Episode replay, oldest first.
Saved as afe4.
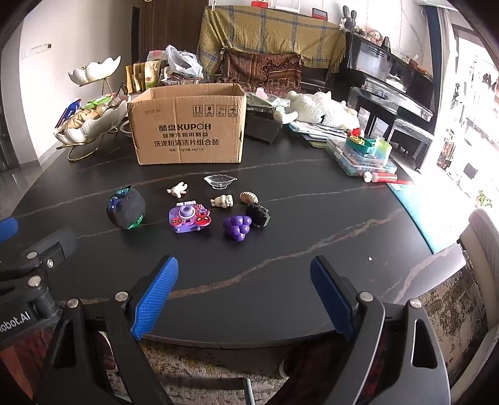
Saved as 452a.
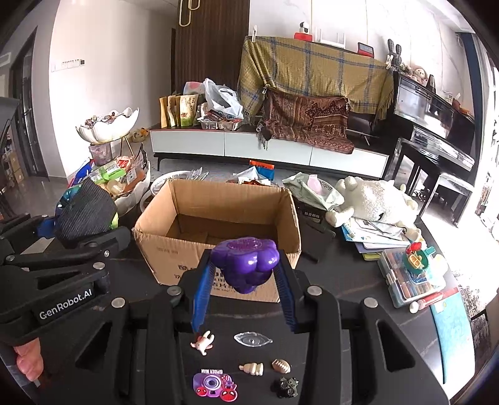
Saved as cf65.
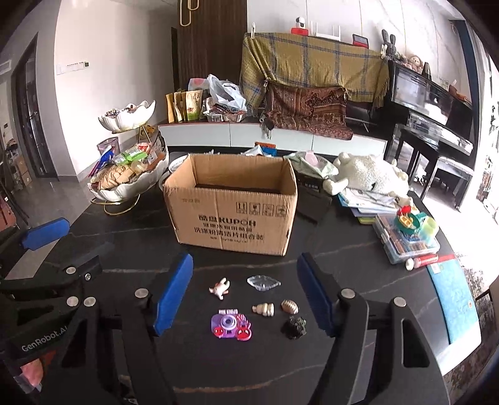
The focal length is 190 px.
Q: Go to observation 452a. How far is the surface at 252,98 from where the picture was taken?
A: 1337 mm
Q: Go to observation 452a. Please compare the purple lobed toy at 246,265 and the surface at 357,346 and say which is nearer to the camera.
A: The surface at 357,346
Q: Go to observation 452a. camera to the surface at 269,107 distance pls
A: 1358 mm
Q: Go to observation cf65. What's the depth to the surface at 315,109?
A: 1390 mm
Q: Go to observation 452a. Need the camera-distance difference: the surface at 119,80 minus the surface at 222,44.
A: 616 mm
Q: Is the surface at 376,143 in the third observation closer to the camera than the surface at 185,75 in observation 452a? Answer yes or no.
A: Yes
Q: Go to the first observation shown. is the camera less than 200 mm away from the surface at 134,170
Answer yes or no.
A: No
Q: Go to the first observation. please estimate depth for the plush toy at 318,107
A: 532 mm
